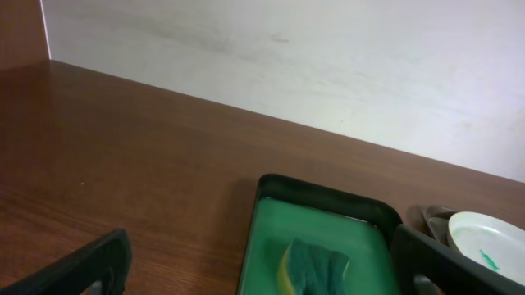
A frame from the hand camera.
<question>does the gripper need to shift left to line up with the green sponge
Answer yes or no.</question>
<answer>No</answer>
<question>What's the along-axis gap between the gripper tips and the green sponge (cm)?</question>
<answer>11.0 centimeters</answer>
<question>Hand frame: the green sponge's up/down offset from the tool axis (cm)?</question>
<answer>Down 14.5 centimeters</answer>
